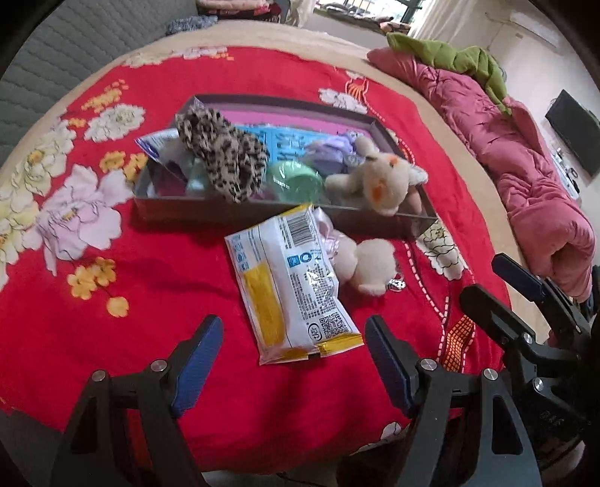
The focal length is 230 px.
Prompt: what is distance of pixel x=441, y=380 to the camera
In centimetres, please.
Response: 6.1 cm

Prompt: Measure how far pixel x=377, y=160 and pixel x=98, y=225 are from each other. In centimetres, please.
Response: 25.5 cm

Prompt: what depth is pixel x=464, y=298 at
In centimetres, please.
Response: 10.2 cm

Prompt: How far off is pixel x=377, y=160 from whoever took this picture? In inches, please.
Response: 6.8 in

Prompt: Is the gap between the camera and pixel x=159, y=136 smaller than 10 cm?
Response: no

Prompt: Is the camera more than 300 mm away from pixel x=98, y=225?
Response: no

